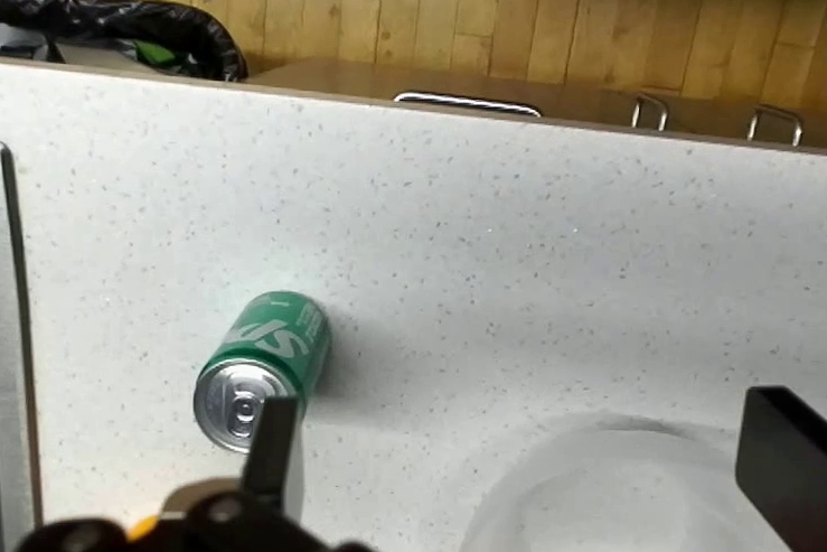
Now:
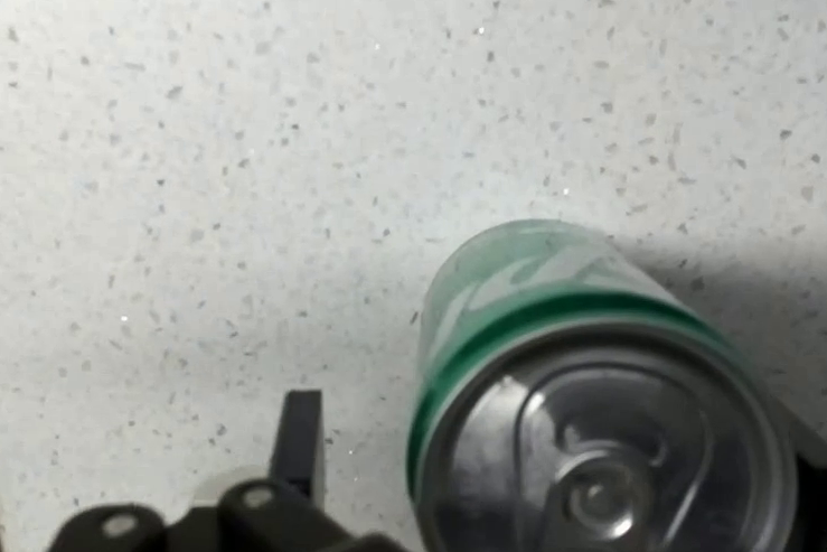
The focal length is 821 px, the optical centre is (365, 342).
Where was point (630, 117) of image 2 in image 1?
[334, 256]
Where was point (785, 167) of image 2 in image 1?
[394, 288]
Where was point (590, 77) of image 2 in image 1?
[319, 238]
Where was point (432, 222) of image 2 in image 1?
[248, 283]
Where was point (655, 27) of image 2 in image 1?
[347, 223]
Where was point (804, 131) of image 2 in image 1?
[403, 276]
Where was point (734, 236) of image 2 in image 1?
[372, 312]
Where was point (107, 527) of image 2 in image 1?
on the gripper
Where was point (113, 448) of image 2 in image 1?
[92, 354]
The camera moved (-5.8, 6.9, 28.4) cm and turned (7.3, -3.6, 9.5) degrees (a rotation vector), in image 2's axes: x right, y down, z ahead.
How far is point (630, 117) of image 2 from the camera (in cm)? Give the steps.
Same point in image 1: (334, 256)
Lens distortion: small
With the camera's turn undone = (334, 256) rotated by (-7.3, 3.6, -9.5) degrees = (380, 362)
Disparity in x = 380 − 630 = -250 px
Pixels from centre = 380 − 365 = 15 px
Depth = (focal length × move right − pixels from centre × move ahead) ÷ disparity = (821 × (-5.8) − 15 × 28.4) ÷ (-250) = (-4761.8 − 426) ÷ (-250) = -5187.8 ÷ (-250) = 20.8 cm
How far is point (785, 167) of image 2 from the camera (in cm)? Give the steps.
Same point in image 1: (394, 288)
Lens distortion: small
With the camera's turn undone = (394, 288) rotated by (-7.3, 3.6, -9.5) degrees = (445, 384)
Disparity in x = 445 − 785 = -340 px
Pixels from centre = 445 − 365 = 80 px
Depth = (focal length × move right − pixels from centre × move ahead) ÷ disparity = (821 × (-5.8) − 80 × 28.4) ÷ (-340) = (-4761.8 − 2272) ÷ (-340) = -7033.8 ÷ (-340) = 20.7 cm
